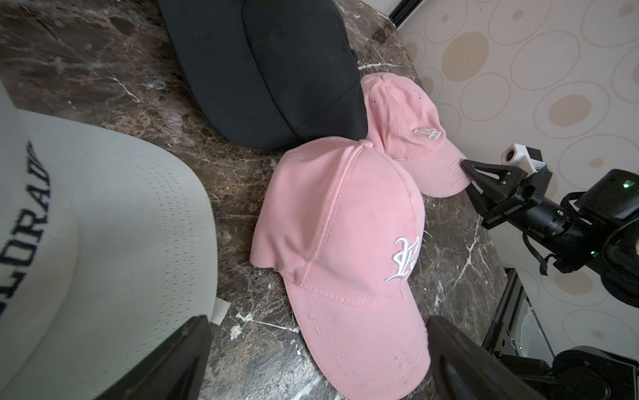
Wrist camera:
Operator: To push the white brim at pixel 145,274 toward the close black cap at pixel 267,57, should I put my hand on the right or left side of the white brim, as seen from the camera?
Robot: Left
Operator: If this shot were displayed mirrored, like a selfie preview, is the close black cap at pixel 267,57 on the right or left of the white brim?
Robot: Left
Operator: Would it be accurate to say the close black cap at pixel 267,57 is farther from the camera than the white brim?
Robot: Yes
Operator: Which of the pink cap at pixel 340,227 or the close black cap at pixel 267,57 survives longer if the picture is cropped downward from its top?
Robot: The pink cap
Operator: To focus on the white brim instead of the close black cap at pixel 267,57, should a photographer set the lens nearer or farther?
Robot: Nearer
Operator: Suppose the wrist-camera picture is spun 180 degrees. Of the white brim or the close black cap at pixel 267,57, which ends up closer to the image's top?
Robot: The white brim
